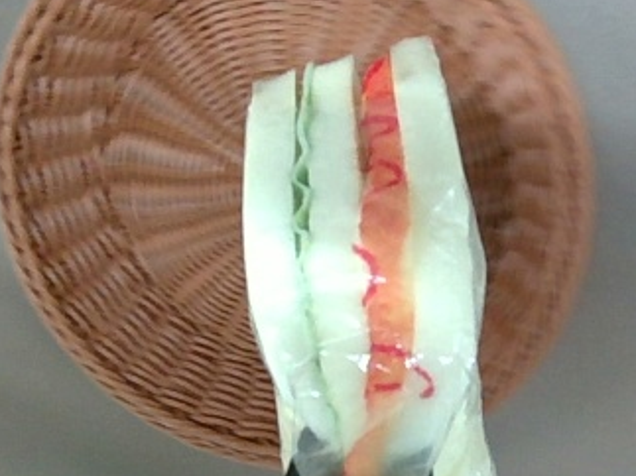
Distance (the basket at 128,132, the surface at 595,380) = 29.1 centimeters.
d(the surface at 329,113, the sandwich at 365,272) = 4.7 centimeters.
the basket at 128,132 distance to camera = 42.5 centimeters.
